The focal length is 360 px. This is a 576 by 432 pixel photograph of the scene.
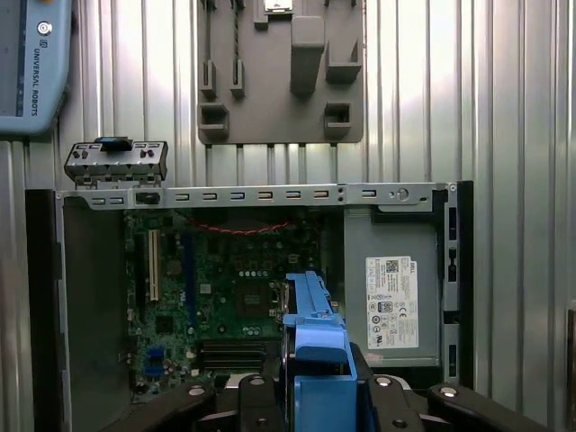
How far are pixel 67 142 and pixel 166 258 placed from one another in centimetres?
20.2

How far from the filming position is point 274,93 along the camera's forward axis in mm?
444

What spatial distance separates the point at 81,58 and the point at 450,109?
477 millimetres

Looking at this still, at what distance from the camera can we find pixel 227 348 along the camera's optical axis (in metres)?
0.440

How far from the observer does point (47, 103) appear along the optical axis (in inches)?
16.54

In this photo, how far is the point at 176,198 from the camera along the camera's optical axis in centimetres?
28.2

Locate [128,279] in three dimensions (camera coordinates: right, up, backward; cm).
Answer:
(-20.0, -7.3, -44.3)

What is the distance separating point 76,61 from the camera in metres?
0.452

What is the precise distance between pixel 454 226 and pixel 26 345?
0.537m

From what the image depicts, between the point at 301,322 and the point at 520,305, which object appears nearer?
the point at 301,322

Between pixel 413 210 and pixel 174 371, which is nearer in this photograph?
pixel 413 210

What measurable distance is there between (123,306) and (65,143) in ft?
0.732

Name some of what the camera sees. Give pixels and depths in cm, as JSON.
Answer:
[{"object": "carrier", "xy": [315, 346], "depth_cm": 11.9}, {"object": "motherboard", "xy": [225, 289], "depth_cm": 44.1}, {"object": "teach pendant", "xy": [31, 63], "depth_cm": 42.0}, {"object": "power supply", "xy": [396, 301], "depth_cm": 29.8}]

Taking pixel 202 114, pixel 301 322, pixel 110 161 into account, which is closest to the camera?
pixel 301 322

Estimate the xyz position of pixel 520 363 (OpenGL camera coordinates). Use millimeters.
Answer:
(302, -185, -457)

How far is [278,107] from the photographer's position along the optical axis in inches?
17.53

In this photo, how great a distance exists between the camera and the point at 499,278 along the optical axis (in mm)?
454

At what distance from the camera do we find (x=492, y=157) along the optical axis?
1.477 feet
